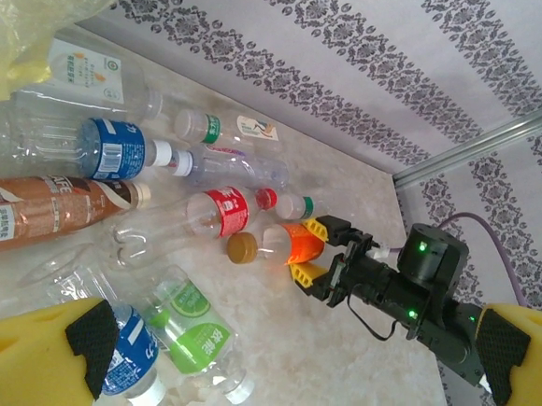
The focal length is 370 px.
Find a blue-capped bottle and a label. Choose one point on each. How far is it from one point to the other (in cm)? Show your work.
Blue-capped bottle: pixel (40, 145), depth ≈ 32.0 cm
Label: pixel (121, 139), depth ≈ 37.0 cm
Gap across the image ≈ 5.1 cm
Depth gap = 37.0 - 32.0 = 5.0 cm
Straight-line distance = √(gap across the image² + depth gap²) = √(5.1² + 5.0²) = 7.1 cm
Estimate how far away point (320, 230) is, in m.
0.513
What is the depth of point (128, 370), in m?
0.301
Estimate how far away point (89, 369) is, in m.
0.084
